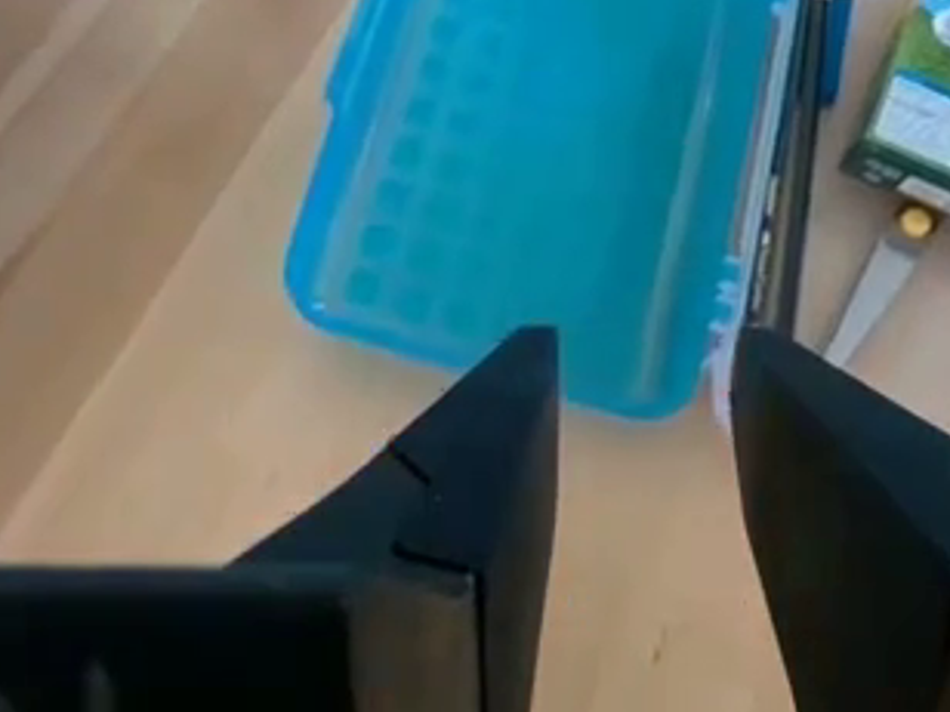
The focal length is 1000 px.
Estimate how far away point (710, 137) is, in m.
0.37
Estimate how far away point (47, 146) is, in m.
0.36
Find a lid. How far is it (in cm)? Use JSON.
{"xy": [541, 208], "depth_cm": 35.4}
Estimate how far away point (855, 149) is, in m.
0.35
